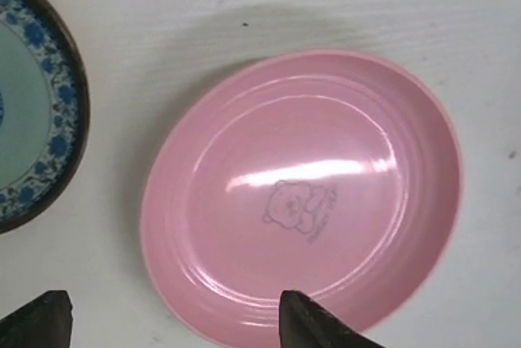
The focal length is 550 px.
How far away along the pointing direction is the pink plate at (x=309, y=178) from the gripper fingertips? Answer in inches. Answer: 6.6
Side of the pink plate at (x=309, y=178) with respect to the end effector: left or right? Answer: right
